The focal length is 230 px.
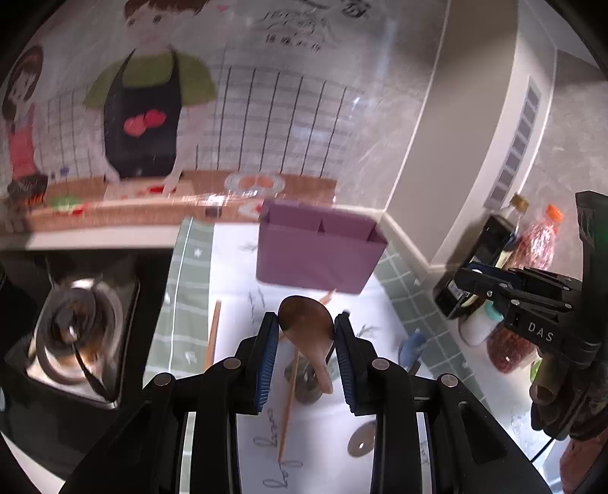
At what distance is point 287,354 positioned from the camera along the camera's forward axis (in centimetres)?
28.2

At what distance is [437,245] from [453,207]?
8.0 cm

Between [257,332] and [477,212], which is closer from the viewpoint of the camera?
[257,332]

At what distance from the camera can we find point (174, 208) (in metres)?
0.402

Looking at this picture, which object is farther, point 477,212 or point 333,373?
point 477,212

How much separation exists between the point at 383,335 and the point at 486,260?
0.217 m

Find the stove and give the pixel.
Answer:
(76,323)

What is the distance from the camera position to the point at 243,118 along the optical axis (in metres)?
0.340

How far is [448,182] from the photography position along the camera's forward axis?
35.6cm

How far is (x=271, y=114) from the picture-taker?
34.7 cm

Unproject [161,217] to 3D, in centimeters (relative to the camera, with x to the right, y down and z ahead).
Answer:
(-28.7, -7.9, 40.2)

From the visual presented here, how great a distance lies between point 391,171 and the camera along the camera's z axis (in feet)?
1.571

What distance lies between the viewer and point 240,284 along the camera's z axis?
350mm

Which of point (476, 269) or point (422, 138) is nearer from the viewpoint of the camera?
point (476, 269)

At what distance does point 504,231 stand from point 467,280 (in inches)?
8.45

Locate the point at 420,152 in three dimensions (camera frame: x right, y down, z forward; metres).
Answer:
(0.244, -0.218, 0.415)

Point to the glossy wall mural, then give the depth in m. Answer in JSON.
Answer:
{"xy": [160, 114], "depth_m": 0.287}

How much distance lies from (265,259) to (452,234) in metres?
0.332

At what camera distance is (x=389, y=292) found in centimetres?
40.9
